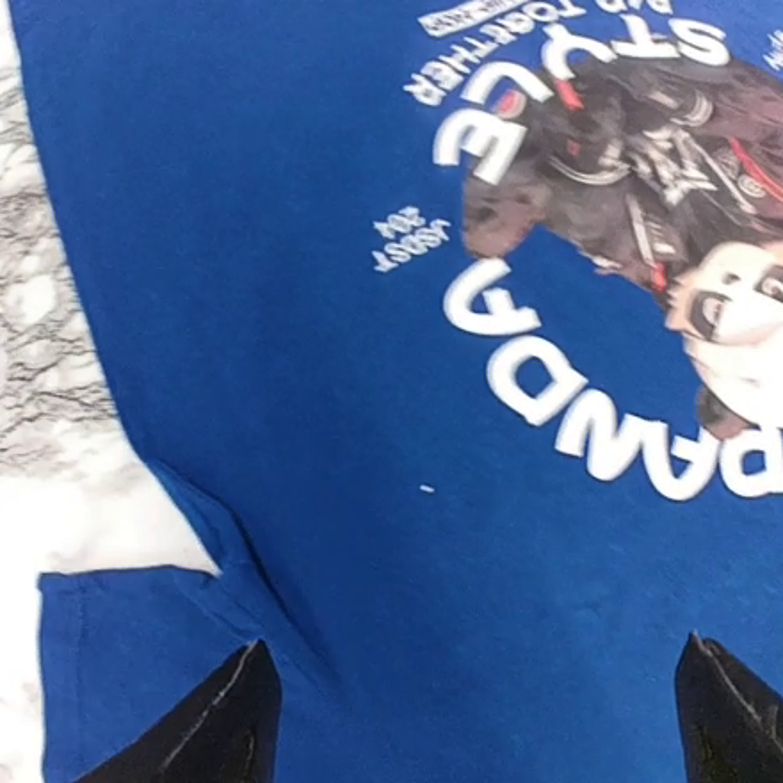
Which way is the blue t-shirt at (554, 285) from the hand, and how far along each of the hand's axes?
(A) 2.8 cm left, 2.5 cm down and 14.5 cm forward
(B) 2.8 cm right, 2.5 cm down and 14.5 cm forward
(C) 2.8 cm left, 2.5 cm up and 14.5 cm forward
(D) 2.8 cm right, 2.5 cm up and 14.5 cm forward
(D)
